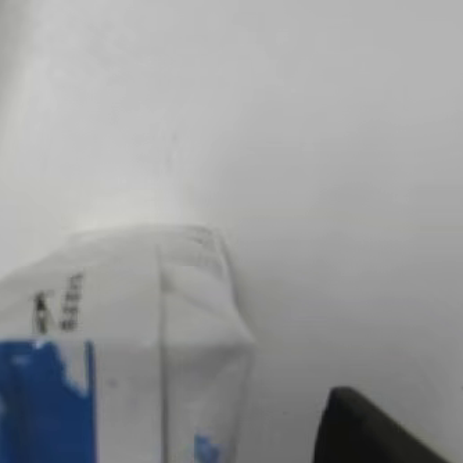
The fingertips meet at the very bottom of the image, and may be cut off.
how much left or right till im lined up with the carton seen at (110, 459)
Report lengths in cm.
left 0.5

